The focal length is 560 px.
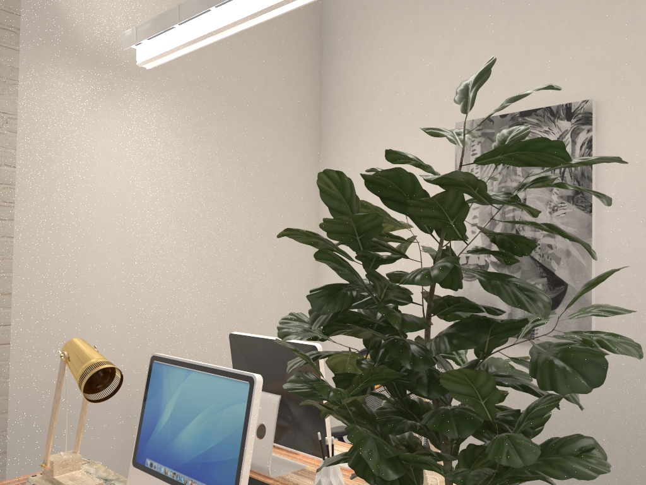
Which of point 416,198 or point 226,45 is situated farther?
point 226,45

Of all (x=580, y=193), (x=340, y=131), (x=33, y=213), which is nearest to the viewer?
(x=33, y=213)

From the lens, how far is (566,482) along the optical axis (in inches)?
109

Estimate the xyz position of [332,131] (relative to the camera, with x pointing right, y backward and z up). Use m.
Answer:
(0.07, -3.86, 0.83)

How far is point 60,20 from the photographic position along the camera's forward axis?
2.59 metres

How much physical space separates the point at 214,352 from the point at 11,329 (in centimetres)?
112

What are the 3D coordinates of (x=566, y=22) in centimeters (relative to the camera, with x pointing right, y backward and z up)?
(123, -283, 116)

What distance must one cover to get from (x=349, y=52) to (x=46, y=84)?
1.98m

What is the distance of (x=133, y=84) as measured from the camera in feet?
9.41

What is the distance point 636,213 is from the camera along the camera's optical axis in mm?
2594

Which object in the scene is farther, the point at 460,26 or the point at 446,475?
the point at 460,26

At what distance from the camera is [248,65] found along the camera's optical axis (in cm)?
344

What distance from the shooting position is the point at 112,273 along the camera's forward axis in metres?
2.78

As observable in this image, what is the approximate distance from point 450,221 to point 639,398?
2.35m

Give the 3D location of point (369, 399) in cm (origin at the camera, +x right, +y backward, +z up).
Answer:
(24, -284, -75)

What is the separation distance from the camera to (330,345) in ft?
12.5

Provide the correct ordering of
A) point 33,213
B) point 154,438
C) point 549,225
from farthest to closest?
point 33,213, point 154,438, point 549,225

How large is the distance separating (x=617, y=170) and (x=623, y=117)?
25 cm

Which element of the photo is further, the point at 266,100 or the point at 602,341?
the point at 266,100

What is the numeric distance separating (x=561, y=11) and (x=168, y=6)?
2064 mm

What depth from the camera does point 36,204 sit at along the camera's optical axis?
251 centimetres

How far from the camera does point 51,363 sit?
2.55 meters

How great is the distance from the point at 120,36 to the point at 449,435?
2.77m
